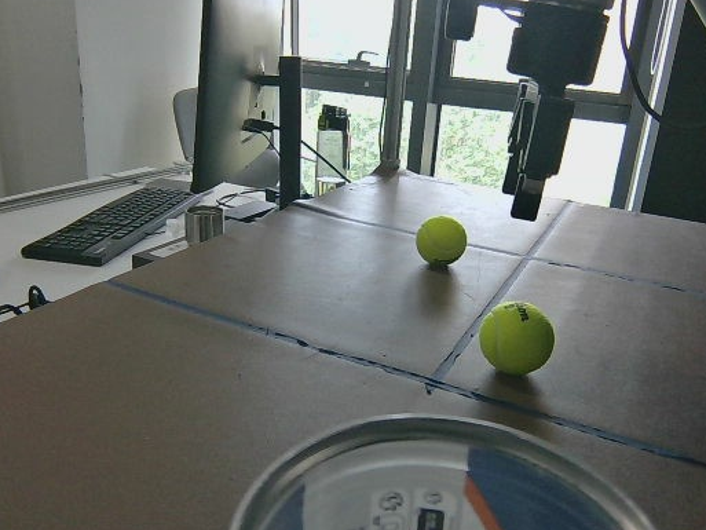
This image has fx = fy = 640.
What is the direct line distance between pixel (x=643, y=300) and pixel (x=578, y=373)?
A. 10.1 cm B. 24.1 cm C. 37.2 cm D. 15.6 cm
B
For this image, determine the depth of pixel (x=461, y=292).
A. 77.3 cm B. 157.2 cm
A
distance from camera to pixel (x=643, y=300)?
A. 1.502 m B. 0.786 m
B
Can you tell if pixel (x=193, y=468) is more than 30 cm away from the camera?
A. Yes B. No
A
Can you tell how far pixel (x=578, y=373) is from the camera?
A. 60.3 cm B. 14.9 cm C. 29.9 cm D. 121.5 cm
A
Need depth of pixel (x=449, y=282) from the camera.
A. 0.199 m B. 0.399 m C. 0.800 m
C
